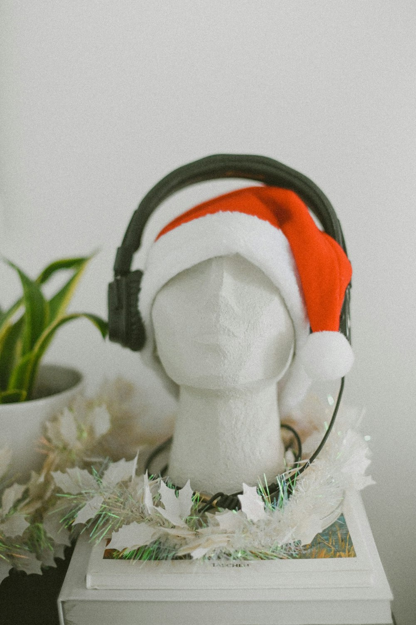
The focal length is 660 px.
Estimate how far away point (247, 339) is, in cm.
67.2
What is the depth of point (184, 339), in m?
0.685
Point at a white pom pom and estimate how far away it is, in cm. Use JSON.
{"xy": [326, 355], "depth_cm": 64.6}
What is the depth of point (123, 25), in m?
0.969
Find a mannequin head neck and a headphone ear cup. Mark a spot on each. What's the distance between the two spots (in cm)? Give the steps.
Mannequin head neck: at (223, 372), depth ≈ 67.6 cm
Headphone ear cup: at (126, 311), depth ≈ 71.0 cm
Offset across the image ≈ 12.1 cm
Depth offset = 71.0 - 67.6 = 3.4 cm
Total distance = √(offset across the image² + depth offset²) = √(12.1² + 3.4²) = 12.6 cm
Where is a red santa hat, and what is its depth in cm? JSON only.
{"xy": [279, 259], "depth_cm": 67.0}
